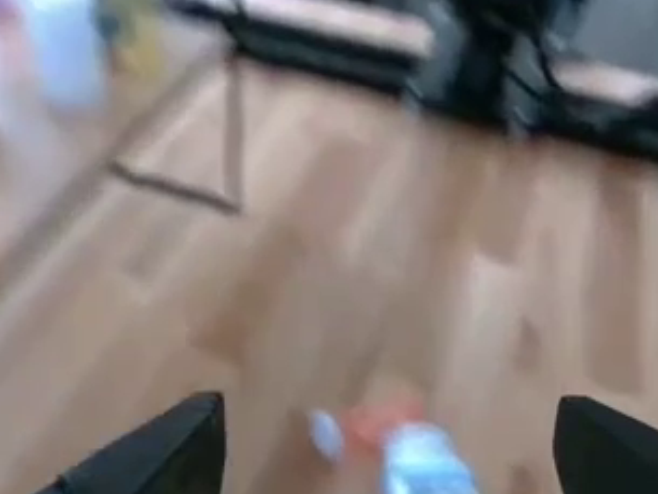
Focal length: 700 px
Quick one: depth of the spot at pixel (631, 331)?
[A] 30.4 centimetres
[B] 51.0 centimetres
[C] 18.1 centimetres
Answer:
B
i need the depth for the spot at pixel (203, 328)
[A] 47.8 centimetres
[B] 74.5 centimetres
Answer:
A
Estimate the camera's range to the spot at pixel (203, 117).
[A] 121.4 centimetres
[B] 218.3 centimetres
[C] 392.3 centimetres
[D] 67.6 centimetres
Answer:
D
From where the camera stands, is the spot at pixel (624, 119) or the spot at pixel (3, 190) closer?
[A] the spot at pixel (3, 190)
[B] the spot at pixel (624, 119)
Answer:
A
